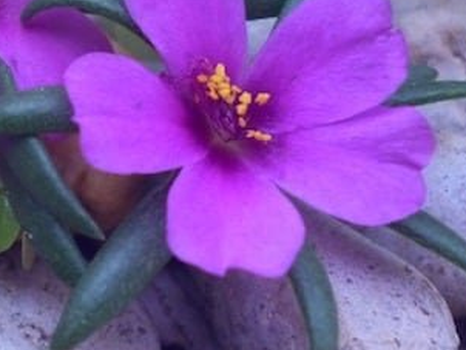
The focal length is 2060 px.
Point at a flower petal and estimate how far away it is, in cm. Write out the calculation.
Position in the image: (329, 59)
Edges: (264, 119), (389, 14)
Span in pixels = sqrt((389 - 264)**2 + (119 - 14)**2) = 163 px
True span ~ 1.3 cm
Distance from the camera = focal length * true span / span in pixels = 2060 * 1.3 / 163 = 16.4 cm
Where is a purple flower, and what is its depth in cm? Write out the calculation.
Position in the image: (252, 111)
Edges: (85, 56), (422, 182)
Span in pixels = sqrt((422 - 85)**2 + (182 - 56)**2) = 360 px
True span ~ 2.9 cm
Distance from the camera = focal length * true span / span in pixels = 2060 * 2.9 / 360 = 16.6 cm
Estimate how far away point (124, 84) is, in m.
0.17
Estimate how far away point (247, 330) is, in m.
0.17
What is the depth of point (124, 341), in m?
0.18
